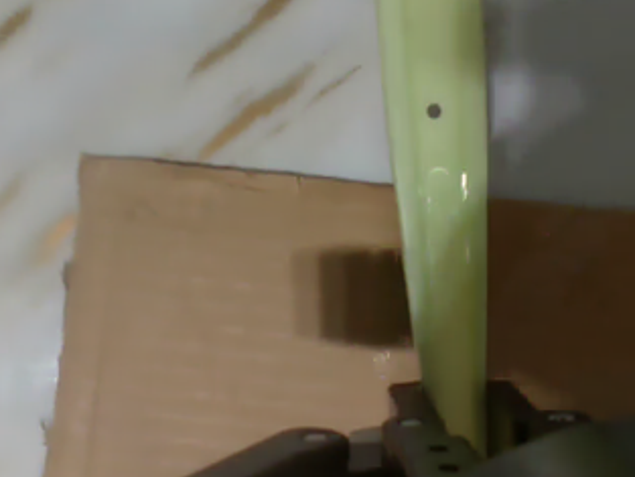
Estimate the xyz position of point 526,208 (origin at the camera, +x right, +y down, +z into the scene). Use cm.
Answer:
(7.2, -1.1, 31.8)

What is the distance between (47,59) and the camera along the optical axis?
0.32 meters

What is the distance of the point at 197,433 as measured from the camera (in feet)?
1.05

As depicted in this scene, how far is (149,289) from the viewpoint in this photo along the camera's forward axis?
0.32 meters

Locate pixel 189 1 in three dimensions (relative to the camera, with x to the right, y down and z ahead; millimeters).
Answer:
(-45, -84, 321)

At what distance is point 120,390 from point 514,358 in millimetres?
136

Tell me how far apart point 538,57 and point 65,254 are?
0.18 m

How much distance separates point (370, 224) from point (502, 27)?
0.275 ft

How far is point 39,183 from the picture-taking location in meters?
0.32

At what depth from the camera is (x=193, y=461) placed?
31.9 centimetres

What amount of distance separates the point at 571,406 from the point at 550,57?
12.1 centimetres

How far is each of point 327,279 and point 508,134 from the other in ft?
0.27

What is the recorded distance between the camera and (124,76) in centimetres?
32.1

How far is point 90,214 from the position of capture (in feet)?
1.05

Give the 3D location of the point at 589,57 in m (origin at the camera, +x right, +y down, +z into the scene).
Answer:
(0.095, -0.063, 0.322)

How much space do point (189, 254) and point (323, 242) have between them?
4.7 centimetres

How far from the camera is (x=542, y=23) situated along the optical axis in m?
0.32

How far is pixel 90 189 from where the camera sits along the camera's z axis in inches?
12.57
